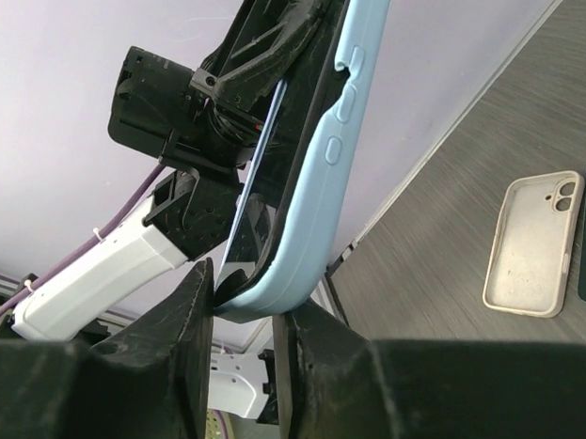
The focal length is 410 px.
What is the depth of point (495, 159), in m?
0.506
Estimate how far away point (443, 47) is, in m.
0.611
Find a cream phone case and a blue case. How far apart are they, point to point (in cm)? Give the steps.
Cream phone case: pixel (534, 232), depth ≈ 41.9 cm
Blue case: pixel (285, 286), depth ≈ 9.7 cm
Difference in the image plane ≈ 28.5 cm
Depth difference = 41.9 - 9.7 = 32.2 cm
Straight-line distance = sqrt(difference in the image plane^2 + depth difference^2) = sqrt(28.5^2 + 32.2^2) = 43.0 cm
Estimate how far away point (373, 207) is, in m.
0.752
